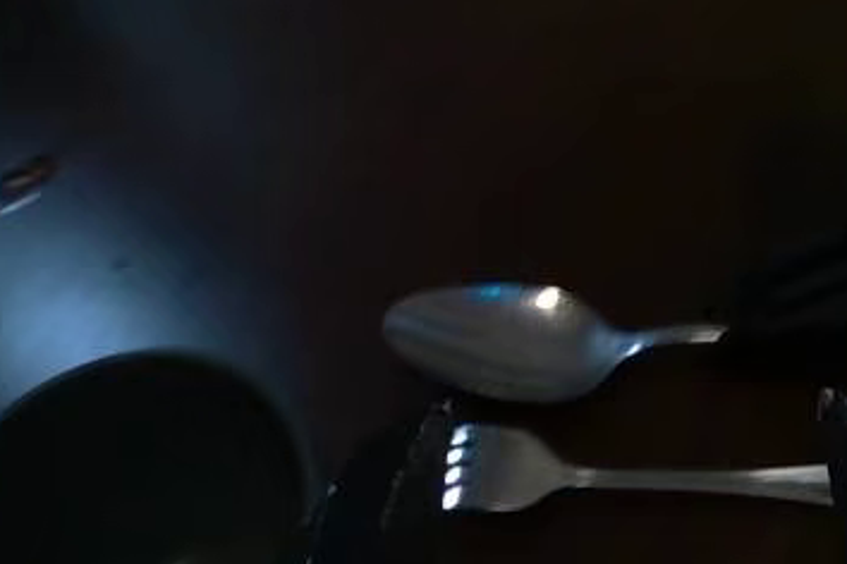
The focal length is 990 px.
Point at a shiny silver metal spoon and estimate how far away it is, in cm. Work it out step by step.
Position in the image: (498, 340)
Edge pixels: (547, 401), (557, 287)
Apparent size = sqrt((557 - 547)^2 + (401 - 287)^2) = 114 px
Physical size ≈ 3.4 cm
Distance from the camera = focal length * physical size / apparent size = 990 * 3.4 / 114 = 29.5 cm
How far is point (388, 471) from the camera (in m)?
0.091
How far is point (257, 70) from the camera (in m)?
0.397
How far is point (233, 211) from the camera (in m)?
0.349
